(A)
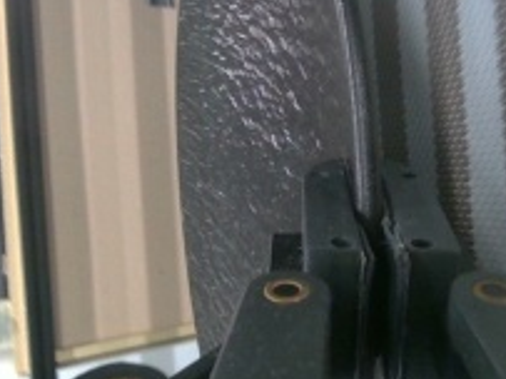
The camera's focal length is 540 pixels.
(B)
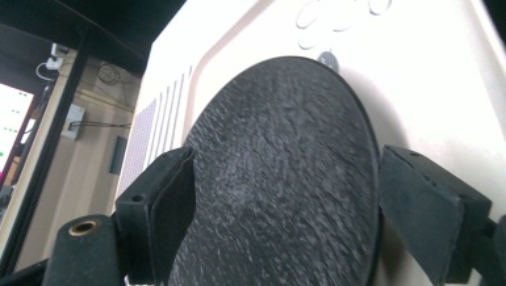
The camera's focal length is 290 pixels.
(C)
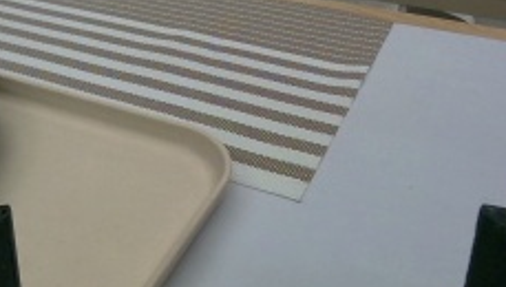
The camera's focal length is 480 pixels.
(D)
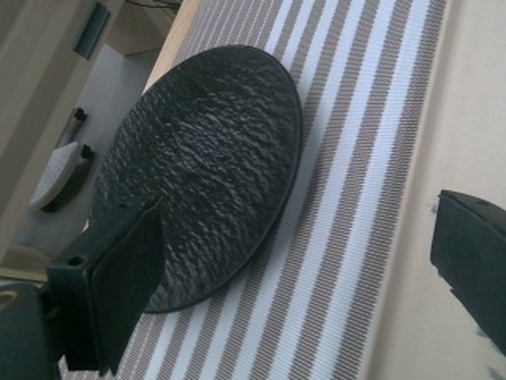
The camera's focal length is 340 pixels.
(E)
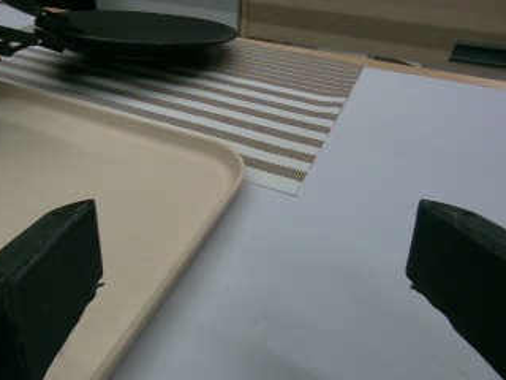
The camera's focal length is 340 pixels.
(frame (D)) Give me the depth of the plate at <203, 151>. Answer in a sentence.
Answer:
From where the picture was taken, the plate at <203, 151> is about 26.4 centimeters away.
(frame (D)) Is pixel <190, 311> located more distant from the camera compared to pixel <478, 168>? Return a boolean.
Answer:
true
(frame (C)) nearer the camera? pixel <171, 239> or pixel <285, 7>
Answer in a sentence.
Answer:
Measured from the camera, the closer of pixel <171, 239> and pixel <285, 7> is pixel <171, 239>.
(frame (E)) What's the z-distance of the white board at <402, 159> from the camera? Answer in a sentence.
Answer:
The white board at <402, 159> lies at roughly 25.6 centimeters from the camera.
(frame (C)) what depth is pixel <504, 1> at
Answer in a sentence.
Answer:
Pixel <504, 1> sits 133.1 centimeters from the camera.
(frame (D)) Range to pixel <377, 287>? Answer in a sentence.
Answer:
The camera's distance to pixel <377, 287> comes out to 16.6 centimeters.
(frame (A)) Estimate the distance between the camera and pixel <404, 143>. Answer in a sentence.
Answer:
Along the camera's viewing axis, pixel <404, 143> is 14.5 centimeters out.
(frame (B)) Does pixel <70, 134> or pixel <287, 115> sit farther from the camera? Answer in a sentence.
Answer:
Of pixel <70, 134> and pixel <287, 115>, the one with the larger depth is pixel <70, 134>.
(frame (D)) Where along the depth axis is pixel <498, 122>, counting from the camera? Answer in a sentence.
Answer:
The camera is separated from pixel <498, 122> by 15.9 centimeters.
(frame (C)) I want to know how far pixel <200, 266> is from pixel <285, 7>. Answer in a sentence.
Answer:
In the real scene, pixel <200, 266> and pixel <285, 7> are separated by 30.2 centimeters, point to point.
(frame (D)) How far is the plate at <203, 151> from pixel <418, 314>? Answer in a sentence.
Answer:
Going straight from the plate at <203, 151> to pixel <418, 314> covers 18.1 centimeters.
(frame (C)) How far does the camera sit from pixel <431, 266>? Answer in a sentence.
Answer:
The distance between the lens and pixel <431, 266> is 19.4 centimeters.
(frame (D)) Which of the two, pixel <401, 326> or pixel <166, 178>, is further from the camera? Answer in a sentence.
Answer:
Comparing pixel <401, 326> with pixel <166, 178>, the object at greater depth is pixel <166, 178>.
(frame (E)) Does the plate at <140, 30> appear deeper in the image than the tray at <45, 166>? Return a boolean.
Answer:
true
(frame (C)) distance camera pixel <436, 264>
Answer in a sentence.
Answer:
From where the picture was taken, pixel <436, 264> is about 19.5 centimeters away.
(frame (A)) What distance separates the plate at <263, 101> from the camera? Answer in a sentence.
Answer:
The camera sees the plate at <263, 101> at a depth of 16.7 centimeters.
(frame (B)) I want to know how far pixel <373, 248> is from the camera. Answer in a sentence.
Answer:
The depth at pixel <373, 248> is 11.1 centimeters.
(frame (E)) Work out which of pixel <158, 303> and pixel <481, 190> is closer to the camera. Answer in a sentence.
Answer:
Looking at pixel <158, 303> and pixel <481, 190>, the camera sits closer to pixel <158, 303>.
